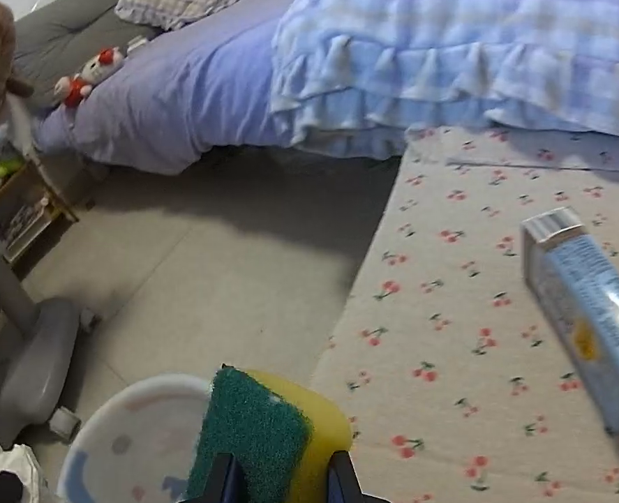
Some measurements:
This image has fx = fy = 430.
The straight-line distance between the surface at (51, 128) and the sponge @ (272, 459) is 1.524 m.
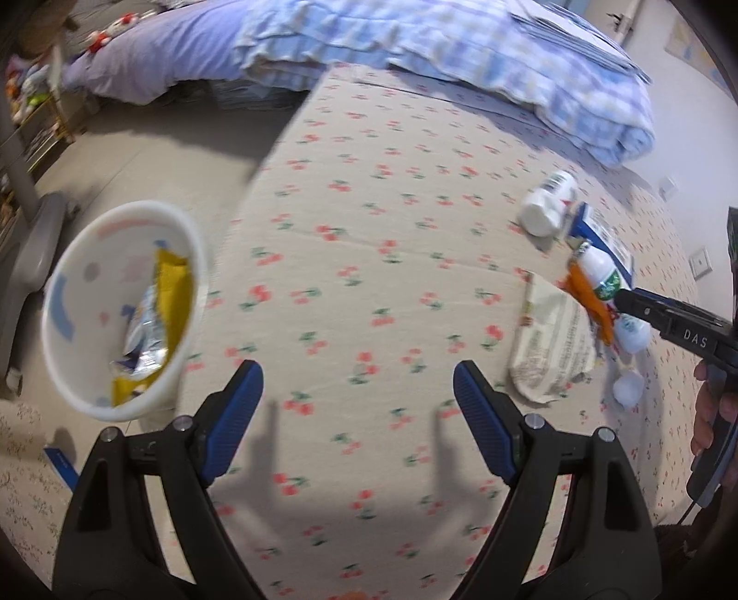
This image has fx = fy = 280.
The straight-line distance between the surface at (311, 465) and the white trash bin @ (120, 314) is 0.299 m.
